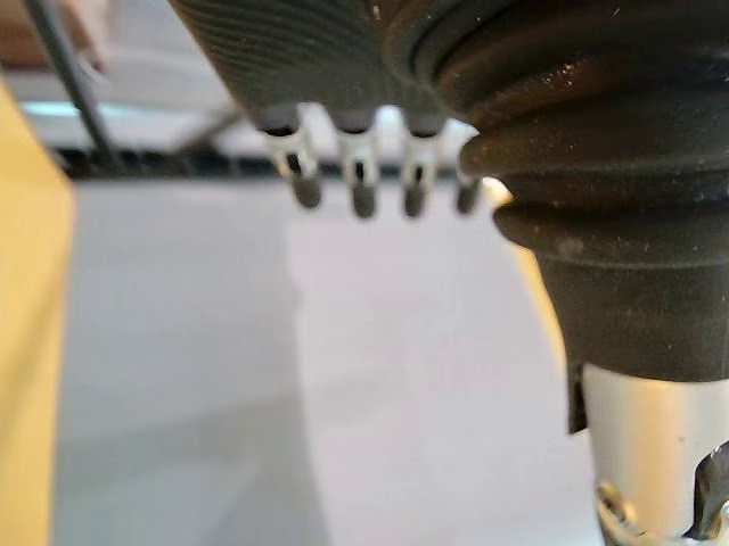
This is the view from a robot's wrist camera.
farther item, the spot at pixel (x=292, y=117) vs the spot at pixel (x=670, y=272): The spot at pixel (x=292, y=117).
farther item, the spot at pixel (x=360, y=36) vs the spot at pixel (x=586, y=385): The spot at pixel (x=586, y=385).
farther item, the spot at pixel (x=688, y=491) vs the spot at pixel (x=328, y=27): The spot at pixel (x=688, y=491).
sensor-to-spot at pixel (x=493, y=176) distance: 8.6 cm.
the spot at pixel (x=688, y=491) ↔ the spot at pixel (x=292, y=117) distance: 21.8 cm.
